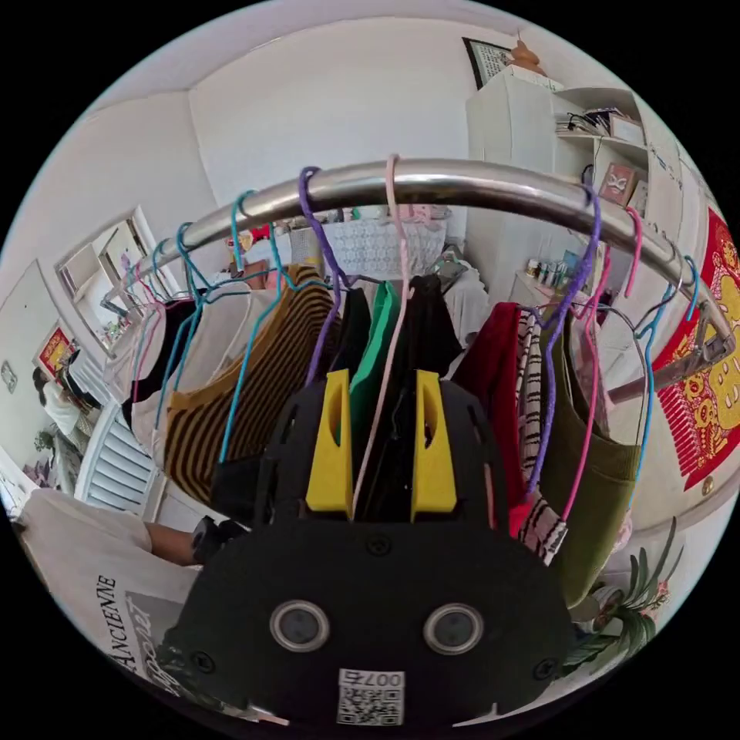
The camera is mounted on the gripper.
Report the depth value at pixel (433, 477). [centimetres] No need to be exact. 7 cm.
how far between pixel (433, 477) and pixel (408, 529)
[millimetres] 22 mm.
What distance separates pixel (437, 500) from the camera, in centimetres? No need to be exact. 6 cm.
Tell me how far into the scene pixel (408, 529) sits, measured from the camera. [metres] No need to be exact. 0.05 m.
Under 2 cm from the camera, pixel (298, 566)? No.
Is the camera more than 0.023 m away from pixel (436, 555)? Yes.
